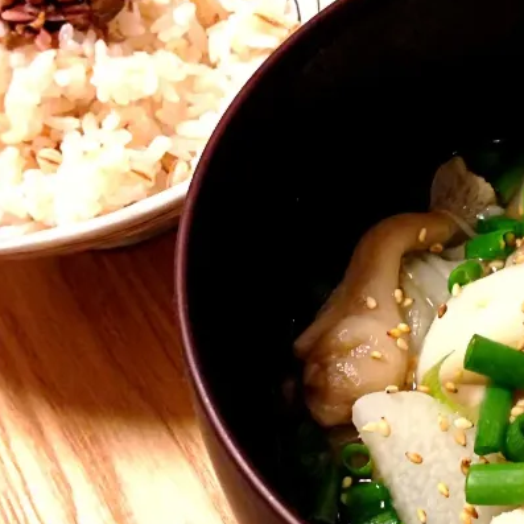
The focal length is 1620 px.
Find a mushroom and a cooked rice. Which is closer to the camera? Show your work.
Mushroom: at (366, 320), depth ≈ 27.8 cm
Cooked rice: at (61, 97), depth ≈ 33.4 cm
Compare the depths: 27.8 < 33.4
Closer: mushroom
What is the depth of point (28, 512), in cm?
29.8
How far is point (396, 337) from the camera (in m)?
0.275
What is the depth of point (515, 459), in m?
0.248
